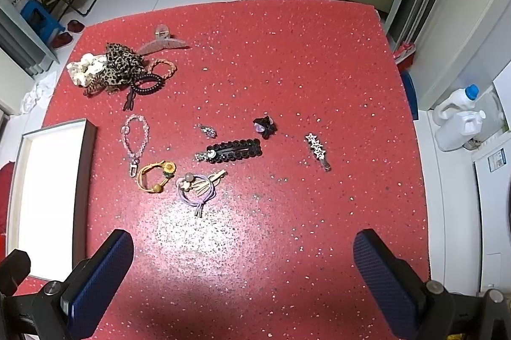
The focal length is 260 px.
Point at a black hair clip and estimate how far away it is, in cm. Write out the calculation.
Pixel: (233, 150)
Opposite edges: (195, 157), (260, 146)
Size in pixels = sqrt((260 - 195)^2 + (157 - 146)^2) = 66 px
Actual size ≈ 9.9 cm
Distance = focal length * actual size / size in pixels = 260 * 9.9 / 66 = 39.0 cm
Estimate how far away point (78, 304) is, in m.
0.06
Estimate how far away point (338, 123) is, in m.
0.39
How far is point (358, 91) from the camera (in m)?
0.41
